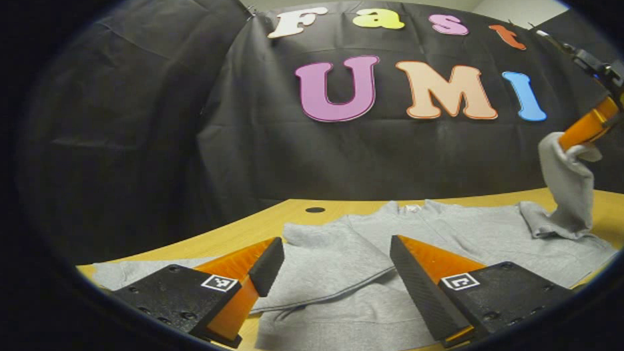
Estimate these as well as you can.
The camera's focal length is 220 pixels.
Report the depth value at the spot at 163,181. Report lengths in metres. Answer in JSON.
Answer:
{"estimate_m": 0.581}
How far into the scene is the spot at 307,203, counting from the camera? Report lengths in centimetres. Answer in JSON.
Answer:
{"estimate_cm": 66.1}
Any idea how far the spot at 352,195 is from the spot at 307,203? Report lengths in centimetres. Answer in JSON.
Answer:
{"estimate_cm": 14.8}
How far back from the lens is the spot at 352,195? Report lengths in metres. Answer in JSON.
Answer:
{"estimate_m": 0.674}
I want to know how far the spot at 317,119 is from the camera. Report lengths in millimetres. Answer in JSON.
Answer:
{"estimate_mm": 679}
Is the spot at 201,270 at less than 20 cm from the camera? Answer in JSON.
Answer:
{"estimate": true}
